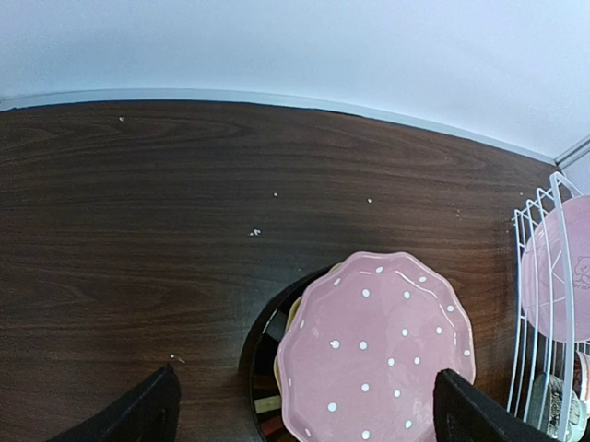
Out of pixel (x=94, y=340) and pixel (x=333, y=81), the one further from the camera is pixel (x=333, y=81).
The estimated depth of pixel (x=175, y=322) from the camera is 249 millimeters.
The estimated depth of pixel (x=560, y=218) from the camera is 294 millimeters.
